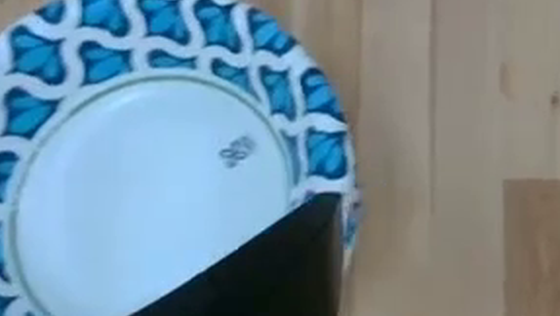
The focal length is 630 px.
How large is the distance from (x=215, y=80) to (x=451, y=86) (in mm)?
146

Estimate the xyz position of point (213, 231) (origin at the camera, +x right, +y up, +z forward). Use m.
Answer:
(-0.030, -0.035, 0.326)

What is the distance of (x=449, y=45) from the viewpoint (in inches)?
14.84

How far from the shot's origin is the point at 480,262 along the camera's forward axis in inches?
14.11

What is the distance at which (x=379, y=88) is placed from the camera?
0.379 metres

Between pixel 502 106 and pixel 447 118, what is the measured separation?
35 millimetres

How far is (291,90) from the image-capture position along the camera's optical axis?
0.944 feet

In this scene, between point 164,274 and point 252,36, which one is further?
point 164,274

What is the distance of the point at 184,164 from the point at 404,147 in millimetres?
128

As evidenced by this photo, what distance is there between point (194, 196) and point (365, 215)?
0.333ft

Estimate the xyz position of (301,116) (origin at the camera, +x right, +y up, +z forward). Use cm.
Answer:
(1.1, 1.9, 28.7)

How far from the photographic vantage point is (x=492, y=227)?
36.0 centimetres

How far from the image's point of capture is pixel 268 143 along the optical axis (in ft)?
1.023

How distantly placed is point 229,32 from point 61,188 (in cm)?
11.9

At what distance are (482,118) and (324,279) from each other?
0.304m

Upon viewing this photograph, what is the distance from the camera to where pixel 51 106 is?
0.326 meters

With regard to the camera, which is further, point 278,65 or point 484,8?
point 484,8

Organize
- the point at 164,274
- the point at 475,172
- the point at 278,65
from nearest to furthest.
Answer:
the point at 278,65 < the point at 164,274 < the point at 475,172

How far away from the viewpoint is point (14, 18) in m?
0.413

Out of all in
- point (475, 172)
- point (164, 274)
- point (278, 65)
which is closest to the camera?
point (278, 65)

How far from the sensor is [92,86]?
1.065 ft

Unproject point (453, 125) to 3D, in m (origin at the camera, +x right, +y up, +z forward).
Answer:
(0.105, 0.019, 0.371)

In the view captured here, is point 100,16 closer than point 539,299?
Yes
